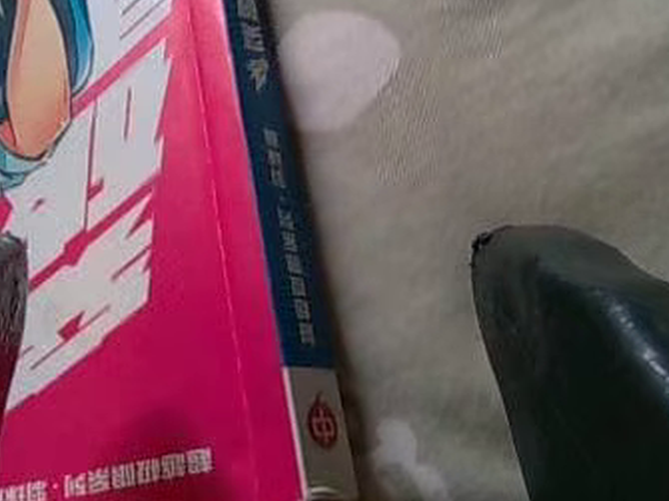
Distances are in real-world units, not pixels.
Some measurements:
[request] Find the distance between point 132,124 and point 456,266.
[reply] About 2.2 in, straight-line.
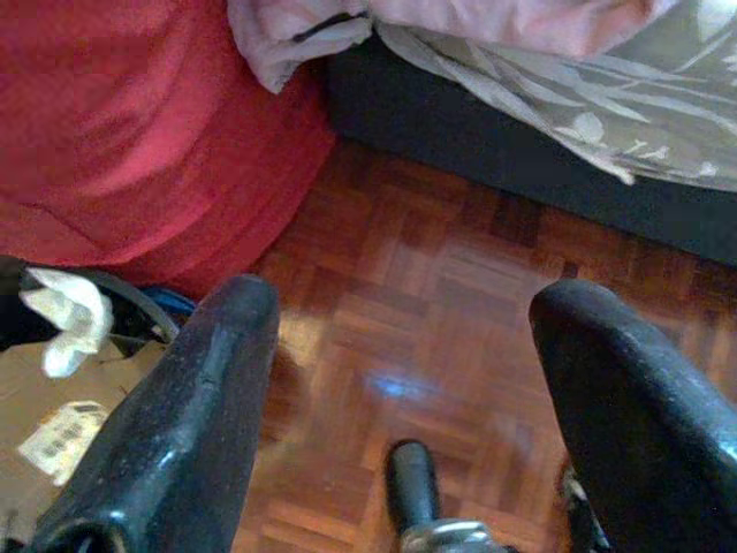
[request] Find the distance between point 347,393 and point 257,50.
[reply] About 18.2 in, straight-line.
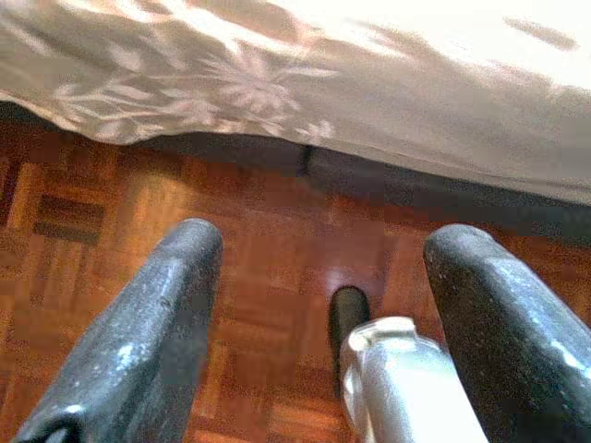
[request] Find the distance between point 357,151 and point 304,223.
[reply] About 11.9 in, straight-line.
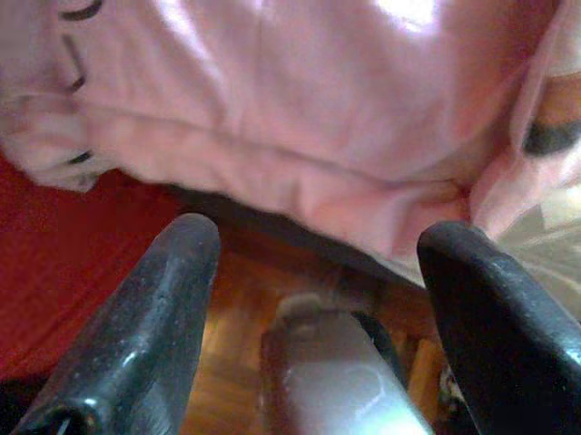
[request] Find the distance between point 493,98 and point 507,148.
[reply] About 0.7 in, straight-line.
